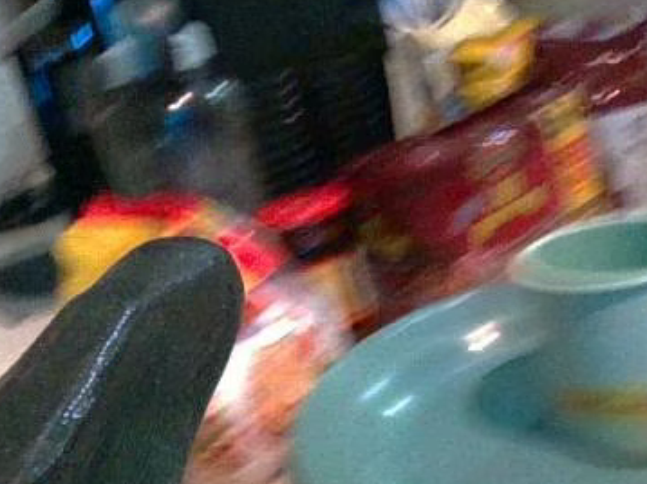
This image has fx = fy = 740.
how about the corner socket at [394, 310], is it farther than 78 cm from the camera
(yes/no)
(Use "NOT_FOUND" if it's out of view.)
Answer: NOT_FOUND
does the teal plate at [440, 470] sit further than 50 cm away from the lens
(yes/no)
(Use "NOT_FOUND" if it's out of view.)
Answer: no
